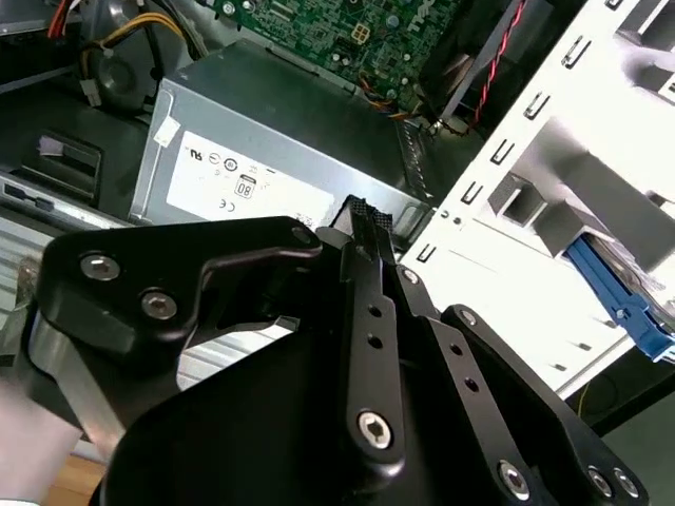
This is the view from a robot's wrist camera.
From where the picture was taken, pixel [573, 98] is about 32.3 cm away.
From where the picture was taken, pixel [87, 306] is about 6.6 cm away.
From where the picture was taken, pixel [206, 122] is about 19.4 cm away.
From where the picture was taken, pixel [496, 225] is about 39.2 cm away.
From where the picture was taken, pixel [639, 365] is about 154.3 cm away.
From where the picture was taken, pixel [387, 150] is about 25.3 cm away.
